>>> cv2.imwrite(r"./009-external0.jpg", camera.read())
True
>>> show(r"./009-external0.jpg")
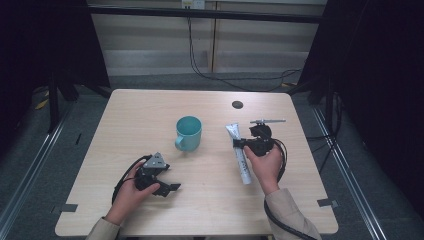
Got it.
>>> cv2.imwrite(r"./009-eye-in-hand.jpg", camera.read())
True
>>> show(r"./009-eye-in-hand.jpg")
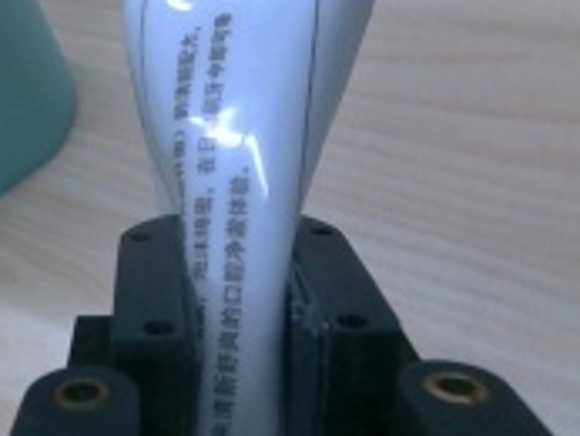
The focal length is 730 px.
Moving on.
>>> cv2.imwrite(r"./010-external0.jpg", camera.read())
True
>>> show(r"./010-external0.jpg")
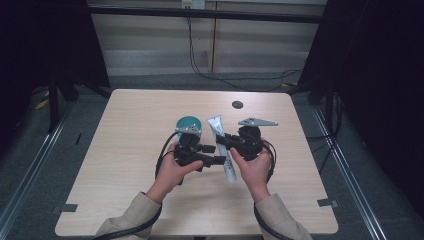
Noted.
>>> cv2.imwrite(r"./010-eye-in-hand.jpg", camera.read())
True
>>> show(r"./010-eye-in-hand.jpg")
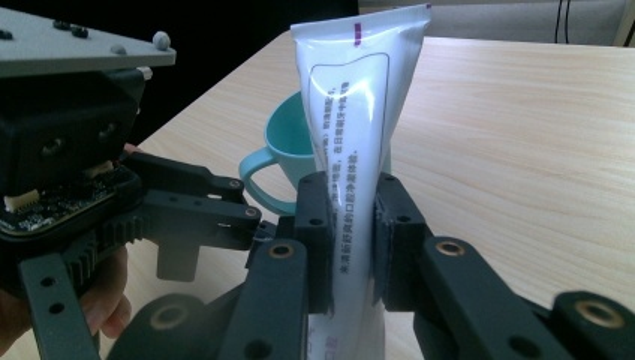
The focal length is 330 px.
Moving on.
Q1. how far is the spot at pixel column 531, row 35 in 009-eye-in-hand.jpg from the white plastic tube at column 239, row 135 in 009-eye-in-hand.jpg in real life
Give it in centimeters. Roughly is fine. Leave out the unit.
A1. 17

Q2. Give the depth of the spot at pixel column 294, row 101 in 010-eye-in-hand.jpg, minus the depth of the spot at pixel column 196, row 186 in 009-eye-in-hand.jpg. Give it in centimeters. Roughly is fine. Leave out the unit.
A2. 16

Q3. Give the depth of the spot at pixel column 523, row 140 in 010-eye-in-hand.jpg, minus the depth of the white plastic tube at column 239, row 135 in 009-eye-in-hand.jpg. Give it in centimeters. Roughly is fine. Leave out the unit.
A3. 20

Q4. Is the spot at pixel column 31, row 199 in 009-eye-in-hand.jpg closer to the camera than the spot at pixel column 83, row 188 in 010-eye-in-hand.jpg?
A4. No.

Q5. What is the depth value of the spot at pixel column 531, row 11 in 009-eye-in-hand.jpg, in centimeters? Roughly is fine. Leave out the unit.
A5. 24

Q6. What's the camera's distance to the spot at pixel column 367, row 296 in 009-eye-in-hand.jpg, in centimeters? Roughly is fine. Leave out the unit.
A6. 9

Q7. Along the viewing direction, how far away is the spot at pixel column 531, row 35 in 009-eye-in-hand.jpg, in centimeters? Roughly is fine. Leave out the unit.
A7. 24

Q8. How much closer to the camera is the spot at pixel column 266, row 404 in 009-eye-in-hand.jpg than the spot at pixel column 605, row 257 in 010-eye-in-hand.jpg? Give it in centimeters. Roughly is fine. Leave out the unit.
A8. 12

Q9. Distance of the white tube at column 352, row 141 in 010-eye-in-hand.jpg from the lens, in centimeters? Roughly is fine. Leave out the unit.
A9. 9

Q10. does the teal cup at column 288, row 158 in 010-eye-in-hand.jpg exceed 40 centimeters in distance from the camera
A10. No.

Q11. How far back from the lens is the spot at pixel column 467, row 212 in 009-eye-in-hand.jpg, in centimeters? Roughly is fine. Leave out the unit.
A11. 21

